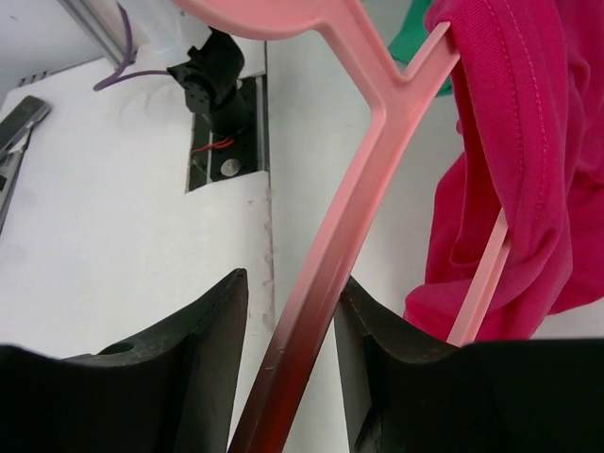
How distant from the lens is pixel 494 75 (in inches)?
5.16

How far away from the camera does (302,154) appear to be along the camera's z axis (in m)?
0.511

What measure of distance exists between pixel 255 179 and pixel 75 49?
59.7cm

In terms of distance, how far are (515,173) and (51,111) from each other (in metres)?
0.892

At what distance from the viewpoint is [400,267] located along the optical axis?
398 mm

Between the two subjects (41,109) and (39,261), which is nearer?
(39,261)

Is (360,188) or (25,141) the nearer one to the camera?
(360,188)

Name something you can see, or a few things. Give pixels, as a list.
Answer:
- pink hanger [326, 236]

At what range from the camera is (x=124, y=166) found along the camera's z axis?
0.610m

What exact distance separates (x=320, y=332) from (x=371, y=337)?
3.5cm

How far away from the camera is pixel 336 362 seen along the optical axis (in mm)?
372

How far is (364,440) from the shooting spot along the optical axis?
74 millimetres

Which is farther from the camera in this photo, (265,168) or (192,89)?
(265,168)

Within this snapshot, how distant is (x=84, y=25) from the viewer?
0.685 m

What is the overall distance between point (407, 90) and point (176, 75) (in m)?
0.403

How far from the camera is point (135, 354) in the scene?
7.0cm

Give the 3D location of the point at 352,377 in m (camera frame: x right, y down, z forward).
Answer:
(0.012, 0.036, 0.089)

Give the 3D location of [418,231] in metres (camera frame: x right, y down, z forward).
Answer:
(0.126, 0.003, 0.411)
